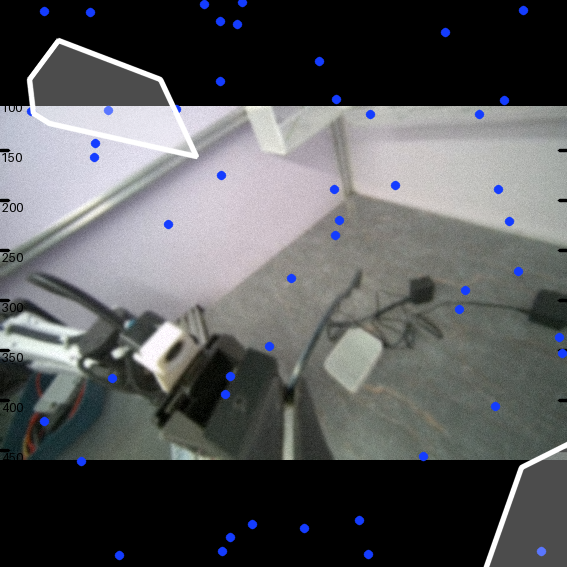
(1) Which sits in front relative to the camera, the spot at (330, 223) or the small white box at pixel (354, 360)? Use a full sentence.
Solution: Of the spot at (330, 223) and the small white box at pixel (354, 360), nearest the camera position is the small white box at pixel (354, 360).
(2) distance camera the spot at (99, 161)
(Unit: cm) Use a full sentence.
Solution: The spot at (99, 161) lies at roughly 44.5 centimeters from the camera.
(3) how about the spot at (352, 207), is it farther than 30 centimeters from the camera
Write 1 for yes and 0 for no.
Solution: 1
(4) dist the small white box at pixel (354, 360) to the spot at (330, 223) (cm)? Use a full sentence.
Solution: The small white box at pixel (354, 360) and the spot at (330, 223) are 47.7 centimeters apart.
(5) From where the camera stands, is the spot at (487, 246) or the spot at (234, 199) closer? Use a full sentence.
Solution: Weighing the spot at (487, 246) against the spot at (234, 199) for camera distance, the nearer is the spot at (487, 246).
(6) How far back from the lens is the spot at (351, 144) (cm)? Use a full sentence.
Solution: Relative to the camera, the spot at (351, 144) sits at a depth of 69.4 centimeters.
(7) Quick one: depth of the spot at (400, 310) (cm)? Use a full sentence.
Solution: The z-distance from the camera to the spot at (400, 310) is 42.4 centimeters.
